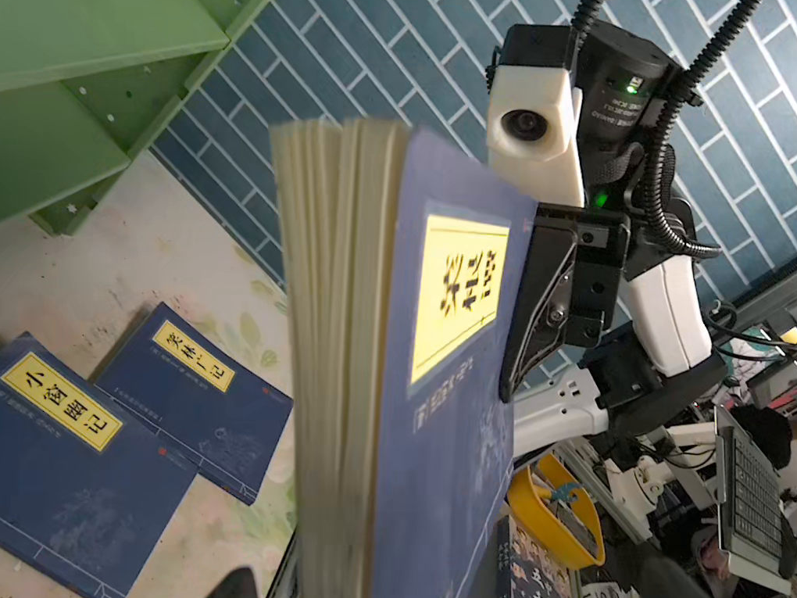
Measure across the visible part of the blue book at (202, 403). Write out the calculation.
Physical size: about 18.6 cm
Endpoints: (124, 344), (272, 456)
Size in the image = sqrt((272 - 124)^2 + (456 - 344)^2) = 186 px
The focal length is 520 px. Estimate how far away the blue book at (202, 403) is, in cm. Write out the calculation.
Distance = focal length * physical size / size in the image = 520 * 18.6 / 186 = 52.0 cm
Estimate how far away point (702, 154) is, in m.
0.73
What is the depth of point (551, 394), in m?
0.53
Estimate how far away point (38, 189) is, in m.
0.41
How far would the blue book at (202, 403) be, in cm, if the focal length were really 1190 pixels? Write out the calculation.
Distance = focal length * physical size / size in the image = 1190 * 18.6 / 186 = 119.0 cm
